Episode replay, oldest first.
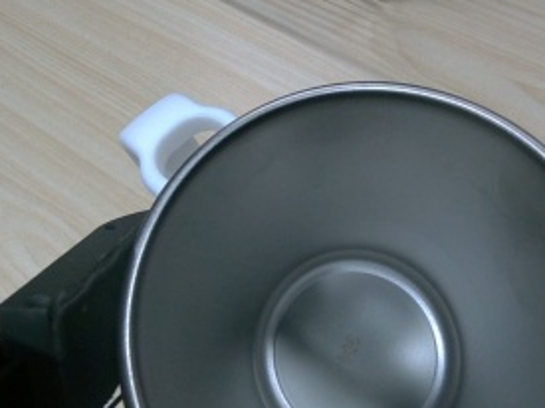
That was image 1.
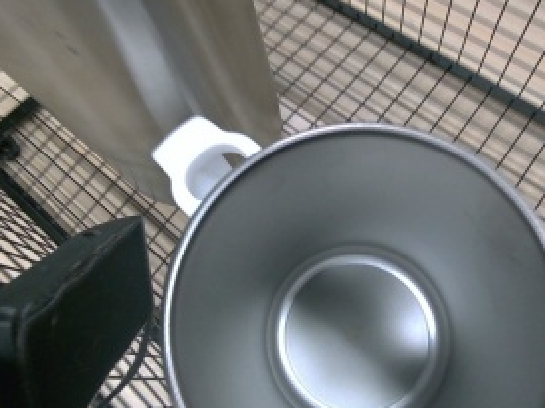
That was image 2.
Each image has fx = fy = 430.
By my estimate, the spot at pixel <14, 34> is 11.6 centimeters from the camera.
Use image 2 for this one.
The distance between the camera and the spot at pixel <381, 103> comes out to 23.0 centimeters.
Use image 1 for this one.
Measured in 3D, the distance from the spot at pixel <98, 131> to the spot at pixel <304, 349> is 17.1 centimeters.
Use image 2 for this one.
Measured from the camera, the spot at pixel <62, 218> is 23.7 centimeters away.
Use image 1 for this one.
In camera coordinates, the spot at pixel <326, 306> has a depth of 10.0 centimeters.
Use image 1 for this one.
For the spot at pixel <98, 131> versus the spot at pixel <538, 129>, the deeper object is the spot at pixel <98, 131>.
